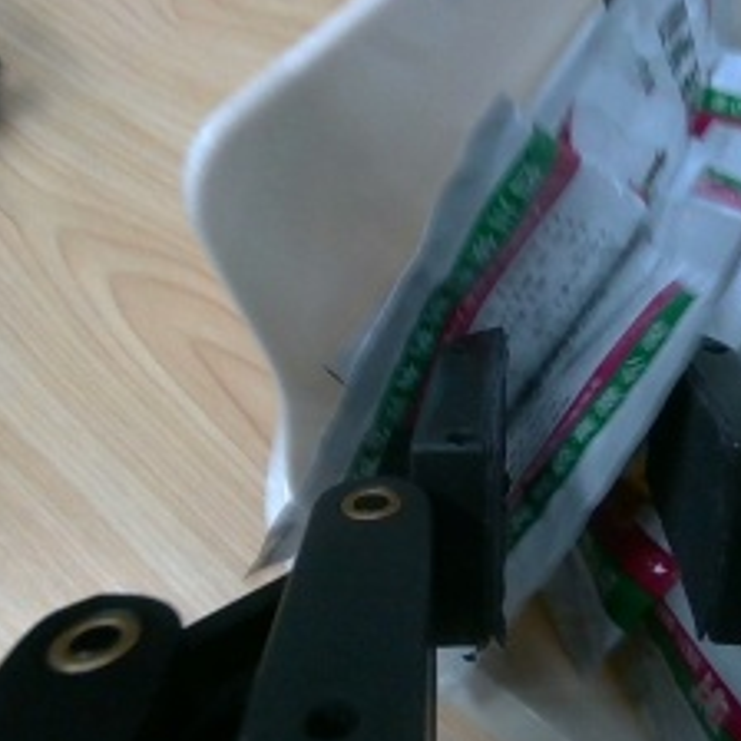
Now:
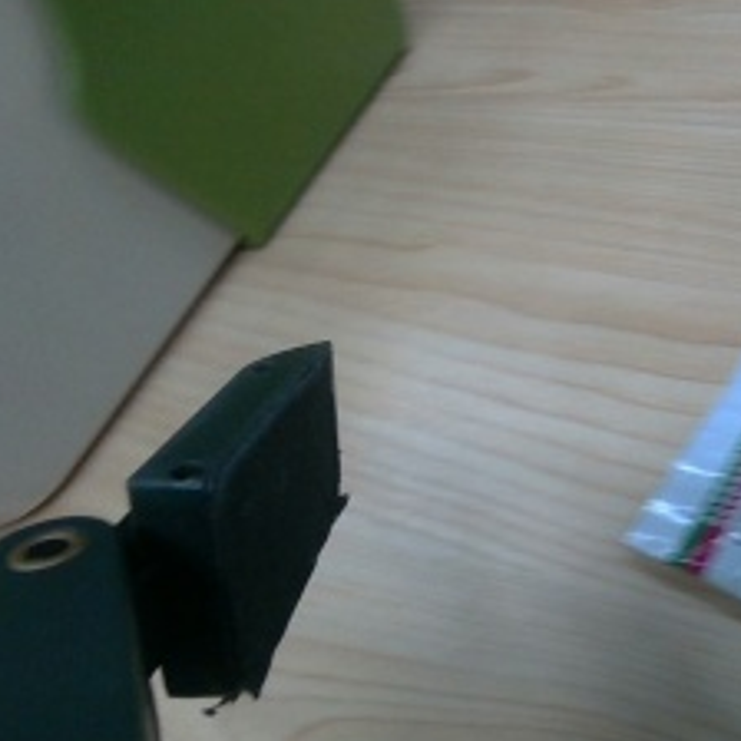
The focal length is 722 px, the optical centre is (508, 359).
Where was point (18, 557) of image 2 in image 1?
on the gripper
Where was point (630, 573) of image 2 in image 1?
out of view
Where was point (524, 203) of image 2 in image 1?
out of view
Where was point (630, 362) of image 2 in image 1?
out of view
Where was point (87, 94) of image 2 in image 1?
out of view
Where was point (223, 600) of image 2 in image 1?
on the gripper
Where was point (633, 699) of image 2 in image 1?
out of view
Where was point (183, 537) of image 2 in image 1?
on the gripper
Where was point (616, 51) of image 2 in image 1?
out of view
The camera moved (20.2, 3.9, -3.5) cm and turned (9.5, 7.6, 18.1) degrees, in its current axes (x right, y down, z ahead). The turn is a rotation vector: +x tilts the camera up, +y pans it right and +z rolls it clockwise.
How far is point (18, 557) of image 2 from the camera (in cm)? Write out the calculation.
Match in image 1: it moves with the camera, so can't triangulate
Depth by eye: about 6.3 cm
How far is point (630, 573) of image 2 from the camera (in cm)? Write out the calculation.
Match in image 1: out of view, so can't triangulate
Depth by eye: about 14.6 cm
